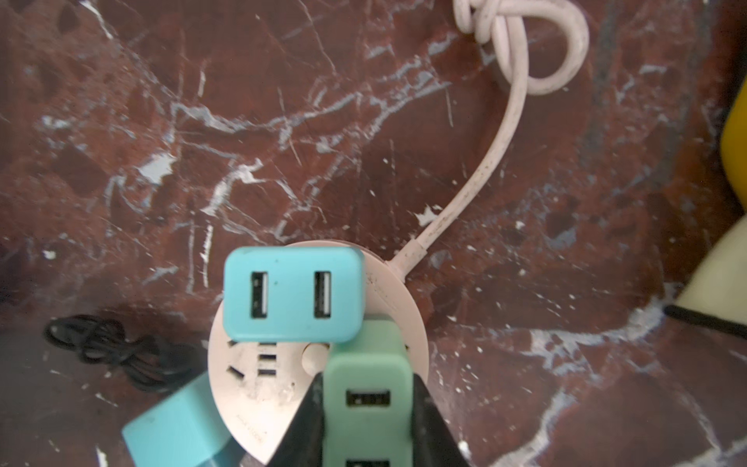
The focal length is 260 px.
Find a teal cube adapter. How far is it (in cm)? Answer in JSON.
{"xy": [294, 292], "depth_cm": 7.6}
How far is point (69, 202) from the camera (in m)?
0.153
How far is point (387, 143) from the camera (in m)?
0.150
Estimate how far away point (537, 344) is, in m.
0.146
